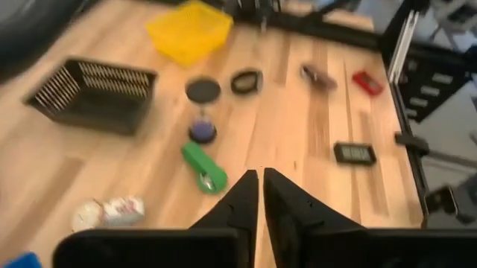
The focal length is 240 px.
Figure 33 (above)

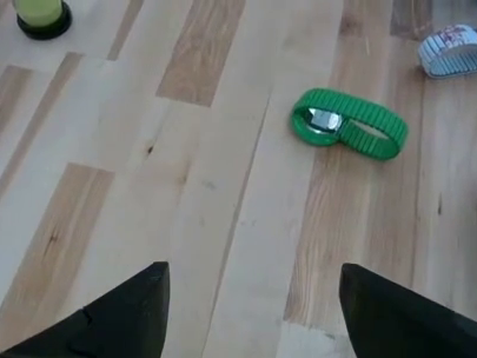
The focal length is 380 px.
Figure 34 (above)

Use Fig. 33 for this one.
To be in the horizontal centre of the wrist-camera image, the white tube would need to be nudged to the right.
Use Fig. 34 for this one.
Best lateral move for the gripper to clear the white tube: left.
